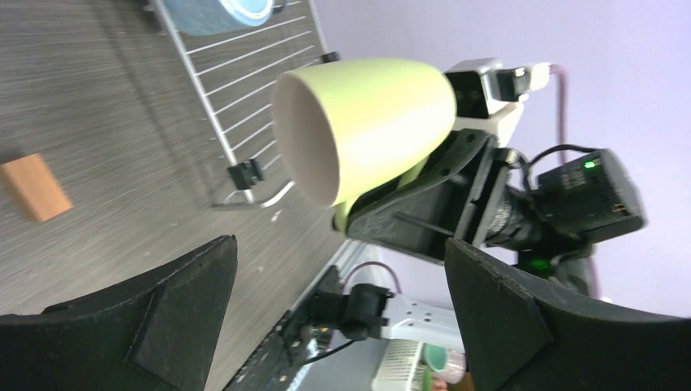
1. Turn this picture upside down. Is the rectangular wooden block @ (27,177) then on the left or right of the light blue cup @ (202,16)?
right
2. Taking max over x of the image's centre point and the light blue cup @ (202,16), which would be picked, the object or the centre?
the centre
